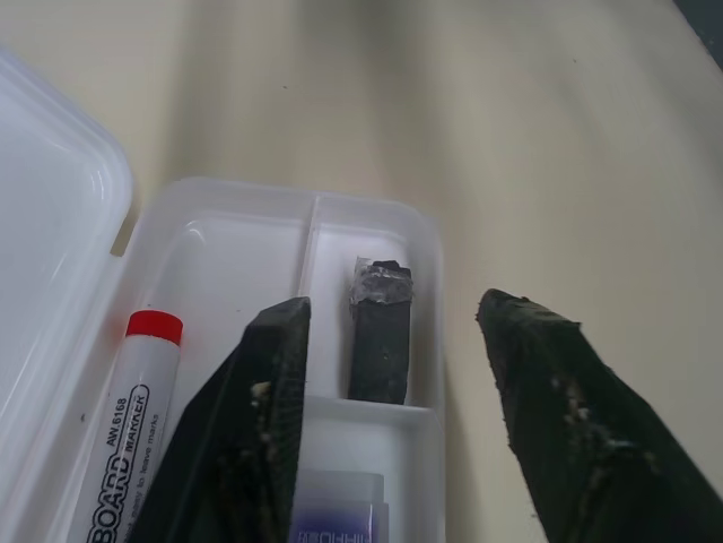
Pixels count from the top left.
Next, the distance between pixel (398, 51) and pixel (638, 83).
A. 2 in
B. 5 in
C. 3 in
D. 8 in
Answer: B. 5 in
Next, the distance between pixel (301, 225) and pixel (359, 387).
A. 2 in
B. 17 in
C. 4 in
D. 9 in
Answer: A. 2 in
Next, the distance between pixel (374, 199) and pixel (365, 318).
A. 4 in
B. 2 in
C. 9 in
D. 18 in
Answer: B. 2 in
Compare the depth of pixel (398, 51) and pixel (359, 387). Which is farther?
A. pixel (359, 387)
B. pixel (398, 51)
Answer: B. pixel (398, 51)
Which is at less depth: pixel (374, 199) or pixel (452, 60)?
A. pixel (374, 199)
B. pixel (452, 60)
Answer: A. pixel (374, 199)
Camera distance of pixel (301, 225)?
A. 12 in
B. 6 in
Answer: B. 6 in
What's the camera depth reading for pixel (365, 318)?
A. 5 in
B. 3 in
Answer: A. 5 in
